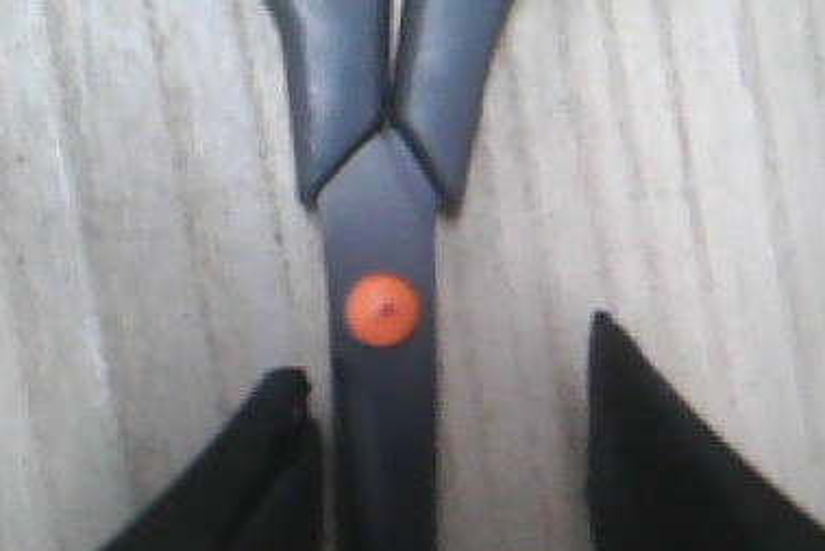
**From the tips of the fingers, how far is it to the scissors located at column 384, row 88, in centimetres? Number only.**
5.6

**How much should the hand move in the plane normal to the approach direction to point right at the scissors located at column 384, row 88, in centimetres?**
left 1.2, up 2.5

